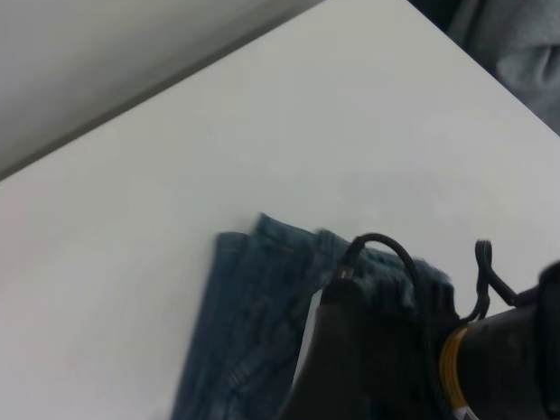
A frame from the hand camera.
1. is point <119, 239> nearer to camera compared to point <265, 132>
Yes
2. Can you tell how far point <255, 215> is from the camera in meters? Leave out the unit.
0.49
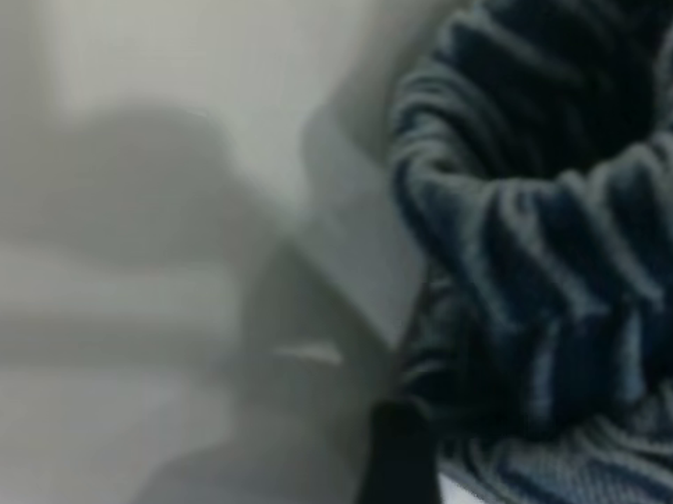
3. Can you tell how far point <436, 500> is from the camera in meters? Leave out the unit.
0.10
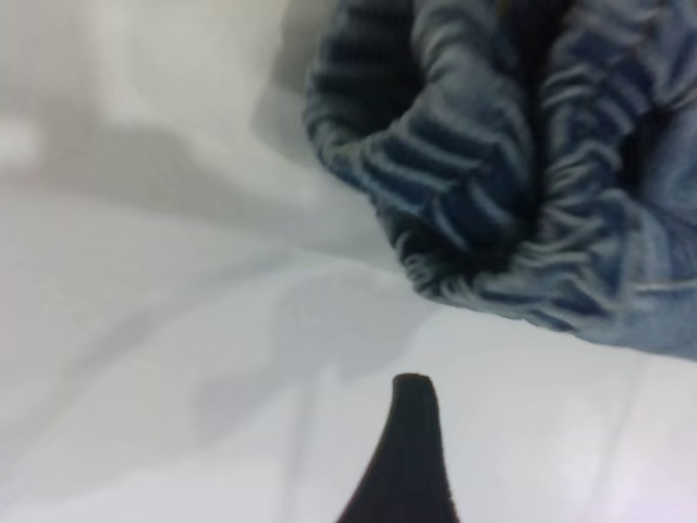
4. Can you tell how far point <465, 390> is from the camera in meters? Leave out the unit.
0.16
